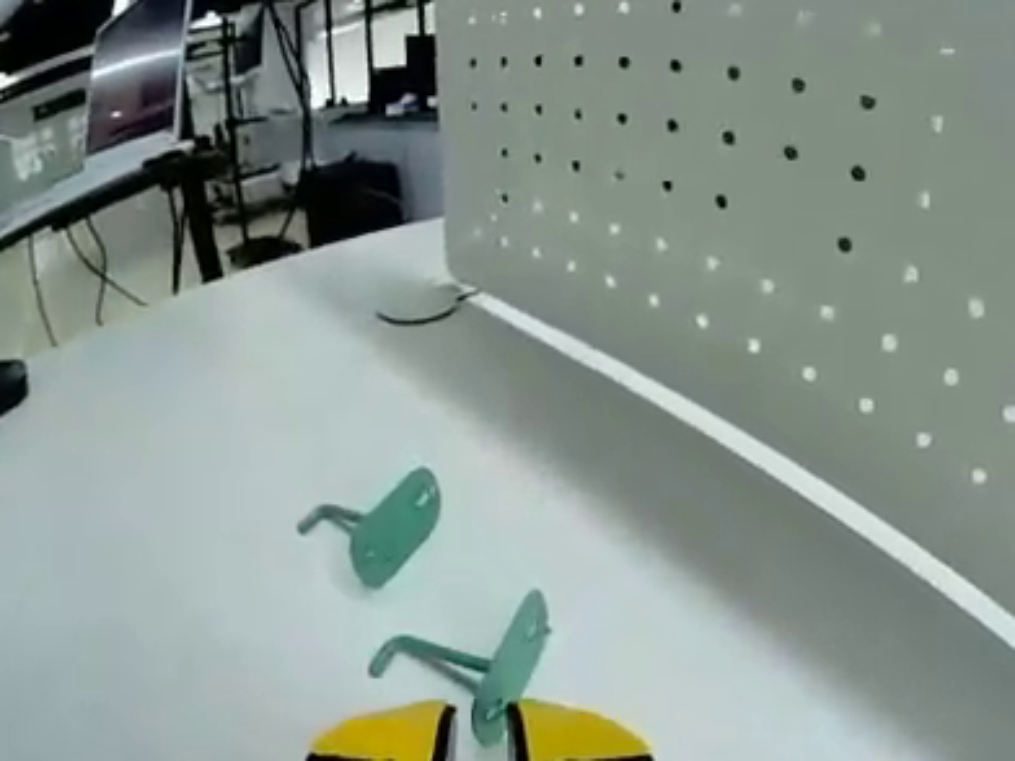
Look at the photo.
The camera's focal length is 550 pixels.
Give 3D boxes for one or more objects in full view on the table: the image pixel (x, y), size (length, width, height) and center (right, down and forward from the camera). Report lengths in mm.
1. green metal hook: [381, 539], [51, 32, 23], [-49, 48, 167] mm

